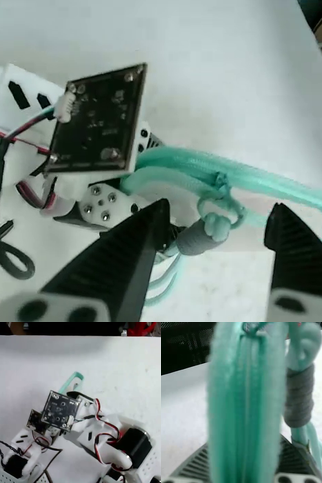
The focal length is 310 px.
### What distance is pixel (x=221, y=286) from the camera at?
About 15.7 inches.

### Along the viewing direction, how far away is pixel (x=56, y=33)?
Estimated at 16.8 inches.

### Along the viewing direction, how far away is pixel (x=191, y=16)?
The depth is 19.5 inches.

